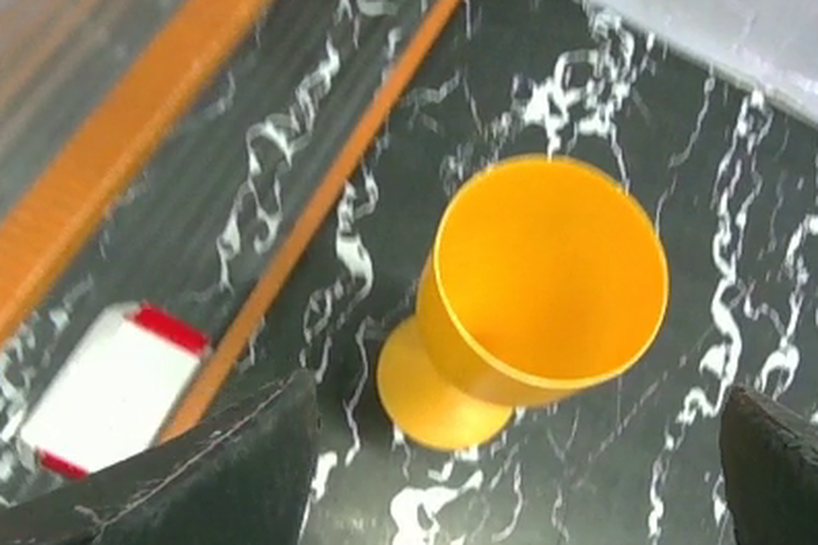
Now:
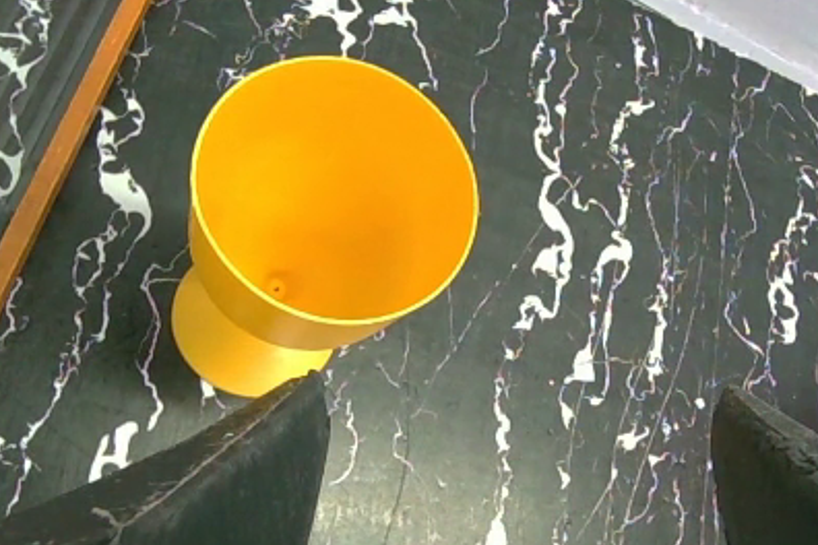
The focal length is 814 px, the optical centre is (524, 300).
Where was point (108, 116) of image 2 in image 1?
[349, 192]
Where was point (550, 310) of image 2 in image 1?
[712, 407]
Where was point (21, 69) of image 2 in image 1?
[289, 148]
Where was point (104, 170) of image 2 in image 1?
[340, 236]
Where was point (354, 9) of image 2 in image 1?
[562, 117]
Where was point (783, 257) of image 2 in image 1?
out of view
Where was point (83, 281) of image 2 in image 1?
[311, 327]
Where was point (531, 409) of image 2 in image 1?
[685, 499]
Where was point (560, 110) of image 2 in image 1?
[741, 221]
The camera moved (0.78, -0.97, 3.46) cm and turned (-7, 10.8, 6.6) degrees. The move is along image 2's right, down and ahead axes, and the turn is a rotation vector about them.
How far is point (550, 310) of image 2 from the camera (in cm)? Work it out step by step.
Match in image 1: (712, 407)
Lens distortion: small
Without the rotation = (712, 407) rotated by (7, -10.8, -6.6) degrees = (560, 293)
Parallax in y = 293 - 310 = -17 px
Pixels from centre = 293 - 300 = -7 px
Depth = (focal length * move down - pixels from centre * move ahead) / parallax = (814 * (-0.97) - (-7) * 3.46) / (-17) = (-789.58 - (-24.22)) / (-17) = -765.36 / (-17) = 45.0 cm
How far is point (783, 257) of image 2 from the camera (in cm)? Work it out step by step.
Match in image 1: out of view, so can't triangulate
Estimated depth ~ 53.8 cm
